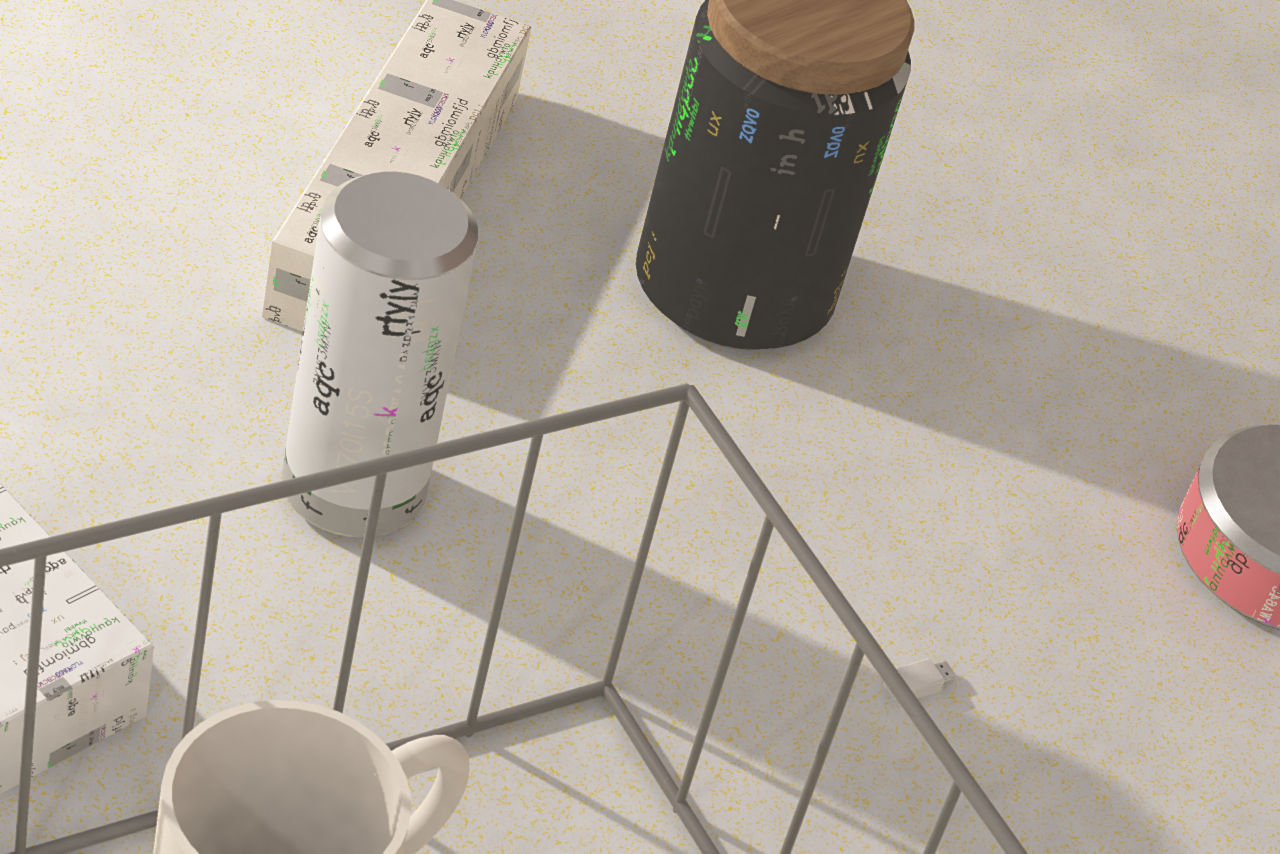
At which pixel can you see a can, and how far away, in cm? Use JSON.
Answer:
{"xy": [378, 343], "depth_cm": 98.3}

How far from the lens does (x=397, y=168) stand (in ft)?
3.743

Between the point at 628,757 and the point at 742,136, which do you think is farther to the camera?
the point at 742,136

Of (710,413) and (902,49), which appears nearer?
(710,413)

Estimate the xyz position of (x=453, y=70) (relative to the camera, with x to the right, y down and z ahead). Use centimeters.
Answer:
(-7.6, -14.5, 119.2)

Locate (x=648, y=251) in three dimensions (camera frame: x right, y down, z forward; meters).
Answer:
(0.003, -0.070, 1.161)

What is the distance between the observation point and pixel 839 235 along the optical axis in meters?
1.130

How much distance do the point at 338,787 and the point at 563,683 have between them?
13.4 cm

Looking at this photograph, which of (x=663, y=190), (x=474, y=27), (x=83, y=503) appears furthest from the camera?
(x=474, y=27)

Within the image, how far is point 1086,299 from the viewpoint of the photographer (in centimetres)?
122.9

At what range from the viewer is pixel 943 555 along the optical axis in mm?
1104

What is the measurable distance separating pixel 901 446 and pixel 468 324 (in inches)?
6.92

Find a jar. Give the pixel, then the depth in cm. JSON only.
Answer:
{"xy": [771, 164], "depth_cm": 109.3}

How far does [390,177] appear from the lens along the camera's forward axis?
99.1 cm

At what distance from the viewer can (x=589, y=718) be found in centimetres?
101.4

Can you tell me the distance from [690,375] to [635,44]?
21.0 cm

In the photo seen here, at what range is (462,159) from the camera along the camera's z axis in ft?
3.839

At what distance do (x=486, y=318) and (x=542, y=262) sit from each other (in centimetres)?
4.4

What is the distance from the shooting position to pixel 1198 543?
1.112 m
